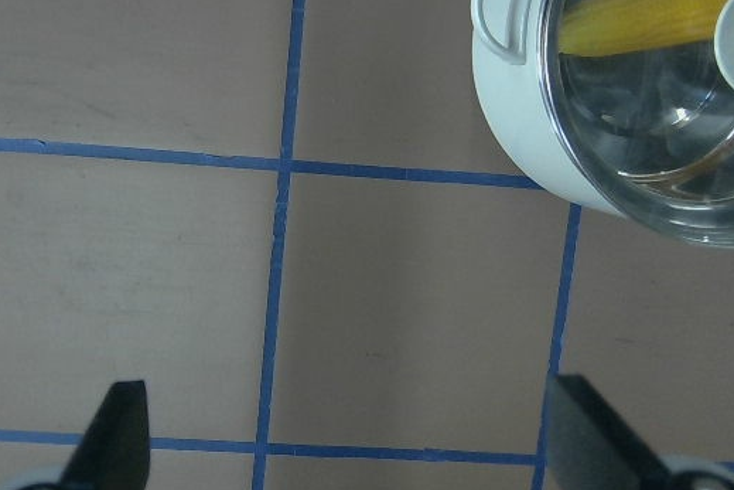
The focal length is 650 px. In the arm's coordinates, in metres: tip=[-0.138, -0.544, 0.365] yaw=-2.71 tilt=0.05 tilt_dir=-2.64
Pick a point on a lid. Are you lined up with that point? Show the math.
Lid: pixel (641, 81)
Going straight down, the gripper lands at: (286, 183)
Gap right in the picture ≈ 0.262 m
Gap up in the picture ≈ 0.079 m
Picture right, in the arm's axes = (cos(yaw), sin(yaw)) = (cos(-2.71), sin(-2.71)) = (-0.908, -0.418)
Picture up, in the arm's axes = (-sin(yaw), cos(yaw)) = (0.418, -0.908)
Move = gap right × picture right + gap up × picture up = 0.262 × (-0.908, -0.418) + 0.079 × (0.418, -0.908) = (-0.205, -0.181) m
New position = tip + move = (-0.138, -0.544) + (-0.205, -0.181) = (-0.343, -0.725) m
Distance to move = √((-0.205)² + (-0.181)²) = 0.273 m
Lined up (within 0.02 m)? 0.273 ≥ 0.02, so no
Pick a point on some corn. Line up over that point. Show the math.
Corn: pixel (665, 10)
Going straight down, the gripper lands at: (286, 183)
Gap right in the picture ≈ 0.247 m
Gap up in the picture ≈ 0.125 m
Picture right, in the arm's axes = (cos(yaw), sin(yaw)) = (cos(-2.71), sin(-2.71)) = (-0.908, -0.418)
Picture up, in the arm's axes = (-sin(yaw), cos(yaw)) = (0.418, -0.908)
Move = gap right × picture right + gap up × picture up = 0.247 × (-0.908, -0.418) + 0.125 × (0.418, -0.908) = (-0.172, -0.217) m
New position = tip + move = (-0.138, -0.544) + (-0.172, -0.217) = (-0.310, -0.761) m
Distance to move = √((-0.172)² + (-0.217)²) = 0.277 m
Lined up before moving (within 0.02 m)? 0.277 ≥ 0.02, so no
